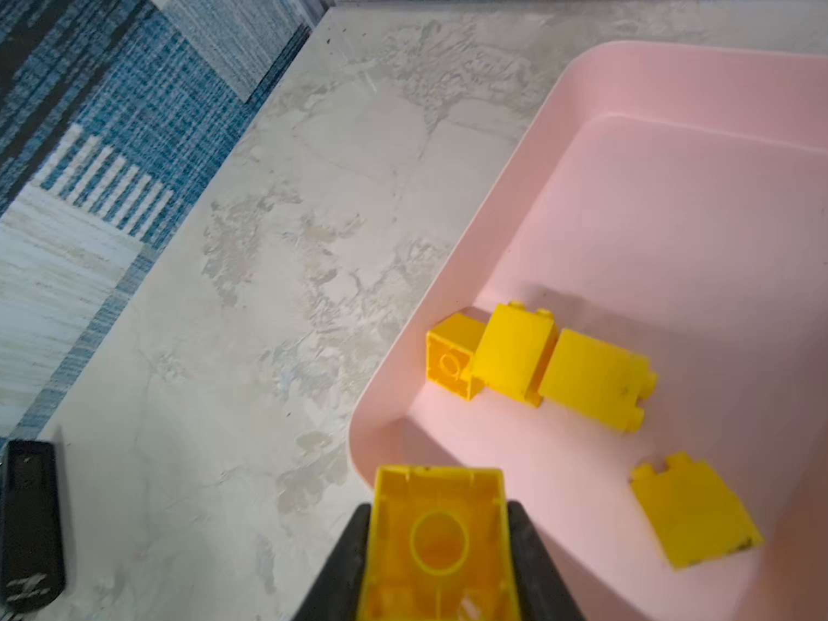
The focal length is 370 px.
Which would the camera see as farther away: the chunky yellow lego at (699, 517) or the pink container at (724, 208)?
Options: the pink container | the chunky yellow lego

the pink container

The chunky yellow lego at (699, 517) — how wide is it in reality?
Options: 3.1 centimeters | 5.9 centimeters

3.1 centimeters

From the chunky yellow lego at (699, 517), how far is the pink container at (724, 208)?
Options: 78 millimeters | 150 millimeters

150 millimeters

